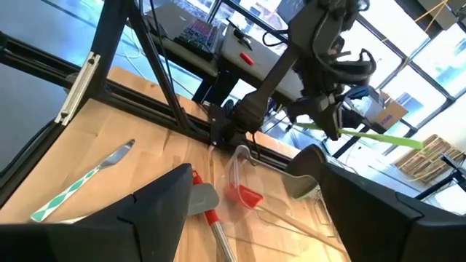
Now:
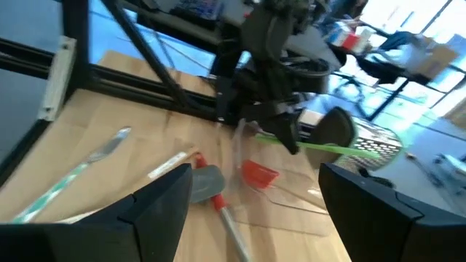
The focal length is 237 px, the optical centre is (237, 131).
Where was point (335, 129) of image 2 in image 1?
[311, 162]
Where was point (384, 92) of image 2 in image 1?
[347, 135]
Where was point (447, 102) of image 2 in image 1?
[396, 151]
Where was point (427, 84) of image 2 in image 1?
[381, 133]
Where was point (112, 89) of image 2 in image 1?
[121, 103]
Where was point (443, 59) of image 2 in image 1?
[395, 113]
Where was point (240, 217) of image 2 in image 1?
[229, 232]
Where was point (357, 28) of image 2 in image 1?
hidden
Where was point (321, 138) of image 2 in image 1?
[297, 170]
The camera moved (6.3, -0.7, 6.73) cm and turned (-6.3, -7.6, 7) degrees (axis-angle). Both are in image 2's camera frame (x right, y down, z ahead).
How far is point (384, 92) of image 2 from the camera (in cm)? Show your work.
In image 1: (347, 135)
Lens distortion: small
With the camera's turn undone = (347, 135) rotated by (6.3, 7.6, -7) degrees = (387, 92)
Parallax in x = 387 - 384 = 3 px, too small to triangulate
Depth by eye ~ 355.7 cm
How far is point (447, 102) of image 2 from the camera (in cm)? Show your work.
In image 1: (396, 151)
Lens distortion: small
With the camera's turn undone = (396, 151) rotated by (6.3, 7.6, -7) degrees = (446, 102)
Parallax in x = 446 - 447 = -1 px, too small to triangulate
Depth by eye ~ 397.2 cm
